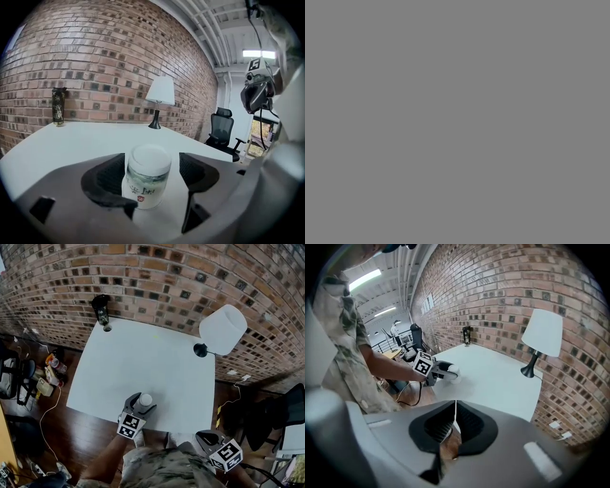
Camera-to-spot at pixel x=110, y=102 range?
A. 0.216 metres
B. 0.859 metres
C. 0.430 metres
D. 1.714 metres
C
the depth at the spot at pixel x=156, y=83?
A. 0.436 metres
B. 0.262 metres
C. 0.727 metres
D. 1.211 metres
A
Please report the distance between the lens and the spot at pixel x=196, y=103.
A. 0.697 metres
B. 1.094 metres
B
